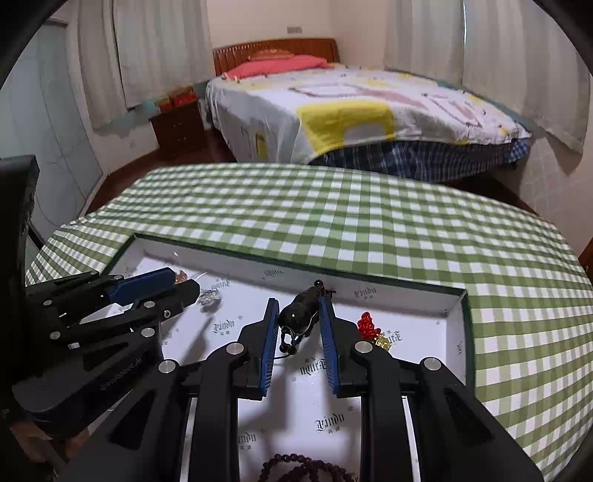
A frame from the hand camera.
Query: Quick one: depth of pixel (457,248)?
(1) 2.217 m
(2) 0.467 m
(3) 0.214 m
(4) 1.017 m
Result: 3
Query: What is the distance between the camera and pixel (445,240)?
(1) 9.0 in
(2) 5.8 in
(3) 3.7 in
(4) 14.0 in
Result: 1
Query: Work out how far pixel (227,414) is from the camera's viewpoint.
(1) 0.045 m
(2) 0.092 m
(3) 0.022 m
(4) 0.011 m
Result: 1
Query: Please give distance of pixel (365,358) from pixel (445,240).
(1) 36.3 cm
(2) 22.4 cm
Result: 2
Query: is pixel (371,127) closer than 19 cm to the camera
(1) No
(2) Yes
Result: 1
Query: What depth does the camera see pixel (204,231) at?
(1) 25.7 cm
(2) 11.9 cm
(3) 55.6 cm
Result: 1
